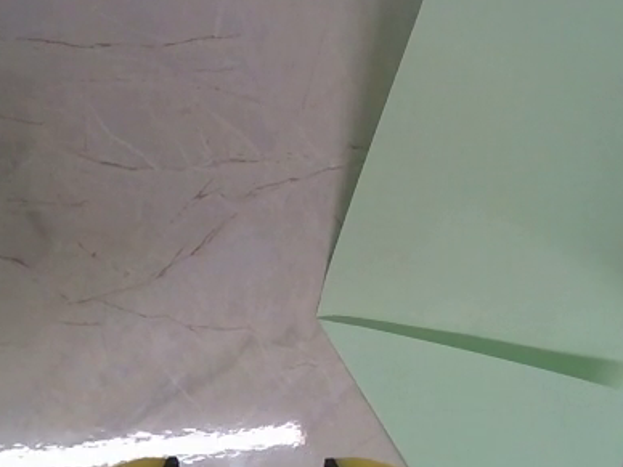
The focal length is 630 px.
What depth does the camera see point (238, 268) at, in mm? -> 141 mm or so.
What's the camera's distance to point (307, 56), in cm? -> The camera is 14 cm from point (307, 56).
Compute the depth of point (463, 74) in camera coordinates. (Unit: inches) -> 6 in, roughly.
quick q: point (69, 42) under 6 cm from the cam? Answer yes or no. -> No.
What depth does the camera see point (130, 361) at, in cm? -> 13 cm from the camera.
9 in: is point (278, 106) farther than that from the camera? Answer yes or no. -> No.
